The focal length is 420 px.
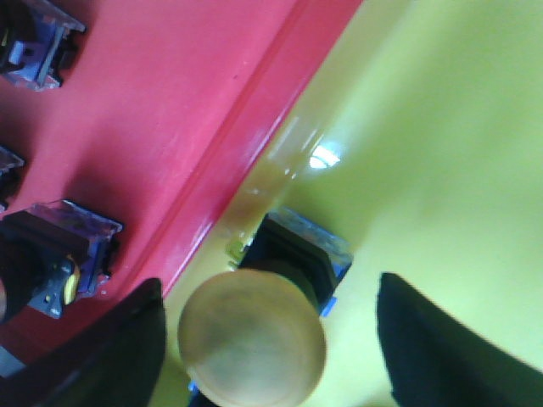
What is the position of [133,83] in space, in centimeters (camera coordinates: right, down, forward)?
(-5.7, -4.6, 17.6)

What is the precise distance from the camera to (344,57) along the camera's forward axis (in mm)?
149

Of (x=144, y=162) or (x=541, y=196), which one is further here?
(x=144, y=162)

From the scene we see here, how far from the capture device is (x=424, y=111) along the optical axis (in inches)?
6.11

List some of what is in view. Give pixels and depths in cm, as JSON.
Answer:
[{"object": "yellow button", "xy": [252, 340], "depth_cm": 10.2}, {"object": "adjoining red tray", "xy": [170, 102], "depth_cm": 17.4}, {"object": "yellow tray", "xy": [424, 127], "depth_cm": 15.6}]

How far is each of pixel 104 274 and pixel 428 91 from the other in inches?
6.05

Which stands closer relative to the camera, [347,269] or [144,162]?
[347,269]

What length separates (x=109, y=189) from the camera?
18.9cm

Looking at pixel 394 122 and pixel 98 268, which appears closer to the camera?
pixel 394 122

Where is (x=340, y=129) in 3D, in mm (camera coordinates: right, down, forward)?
(28, -25, 163)

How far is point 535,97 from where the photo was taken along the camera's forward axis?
0.147m

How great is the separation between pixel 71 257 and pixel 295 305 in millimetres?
97

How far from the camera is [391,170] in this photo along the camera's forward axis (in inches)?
6.37

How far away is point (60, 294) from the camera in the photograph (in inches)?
6.12

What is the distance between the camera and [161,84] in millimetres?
174

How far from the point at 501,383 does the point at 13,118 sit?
20.9 cm

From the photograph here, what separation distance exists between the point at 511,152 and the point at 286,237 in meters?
0.087

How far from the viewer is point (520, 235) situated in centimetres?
15.6
